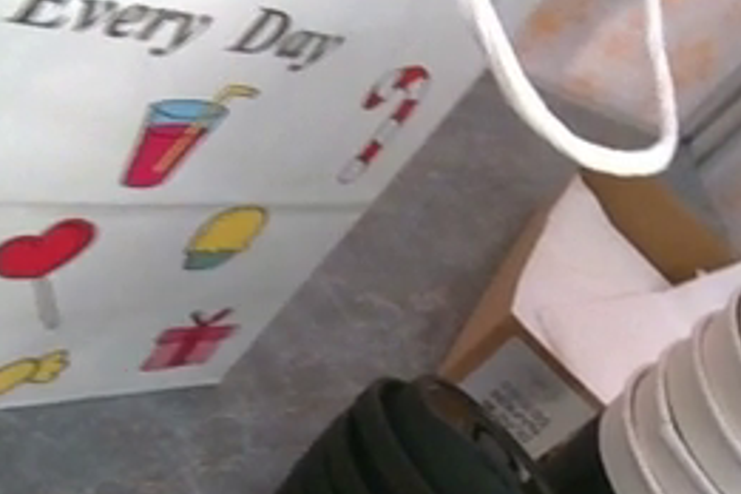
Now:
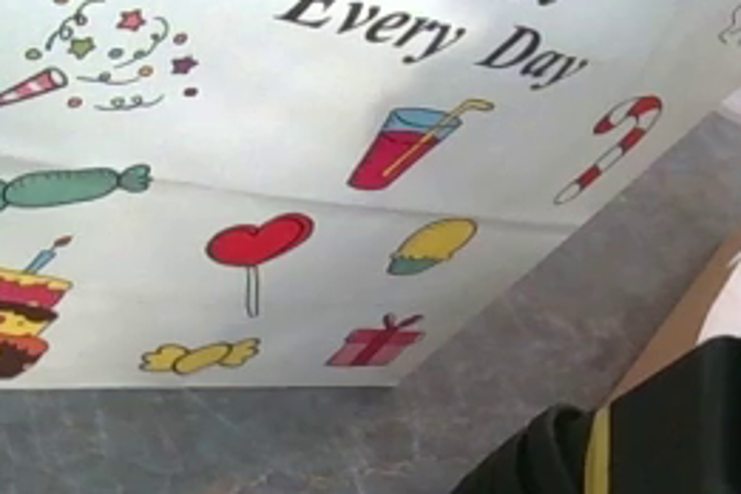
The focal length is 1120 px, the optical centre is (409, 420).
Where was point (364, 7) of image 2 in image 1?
[99, 2]
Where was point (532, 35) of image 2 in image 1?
[280, 16]
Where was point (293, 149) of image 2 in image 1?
[56, 153]
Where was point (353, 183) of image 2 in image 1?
[127, 182]
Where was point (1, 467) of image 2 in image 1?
out of view
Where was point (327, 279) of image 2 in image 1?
[123, 282]
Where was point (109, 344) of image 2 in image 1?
out of view
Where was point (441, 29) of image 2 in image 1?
[184, 18]
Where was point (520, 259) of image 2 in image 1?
[319, 241]
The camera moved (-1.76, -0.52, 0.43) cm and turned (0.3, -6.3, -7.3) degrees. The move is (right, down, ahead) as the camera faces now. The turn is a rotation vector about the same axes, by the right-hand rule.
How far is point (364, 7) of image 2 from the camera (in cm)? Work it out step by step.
Same point in image 1: (99, 2)
Lens distortion: small
Corrected for the turn = (99, 2) rotated by (-0.3, 6.3, 7.3) degrees = (282, -10)
Shift in x = 282 - 364 = -82 px
Pixels from centre = 282 - 409 = -127 px
Depth = (focal length · move right - pixels from centre · move ahead) / shift = (1120 · (-1.76) - (-127) · 0.43) / (-82) = (-1971.2 - (-54.61)) / (-82) = -1916.59 / (-82) = 23.4 cm
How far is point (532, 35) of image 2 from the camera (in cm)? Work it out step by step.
Same point in image 1: (280, 16)
Lens distortion: small
Corrected for the turn = (280, 16) rotated by (-0.3, 6.3, 7.3) degrees = (455, 19)
Shift in x = 455 - 532 = -77 px
Pixels from centre = 455 - 409 = 46 px
Depth = (focal length · move right - pixels from centre · move ahead) / shift = (1120 · (-1.76) - 46 · 0.43) / (-77) = (-1971.2 - 19.78) / (-77) = -1990.98 / (-77) = 25.9 cm
